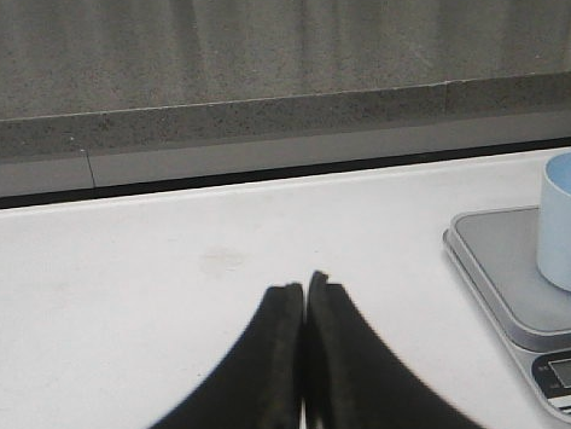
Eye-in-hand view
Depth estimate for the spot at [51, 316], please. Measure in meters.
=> It's roughly 0.476 m from the lens.
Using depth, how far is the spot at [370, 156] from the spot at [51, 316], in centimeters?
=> It's about 35.8 cm.
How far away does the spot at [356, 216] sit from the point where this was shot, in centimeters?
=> Somewhere near 57.6 cm.
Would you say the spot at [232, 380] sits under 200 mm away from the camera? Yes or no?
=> Yes.
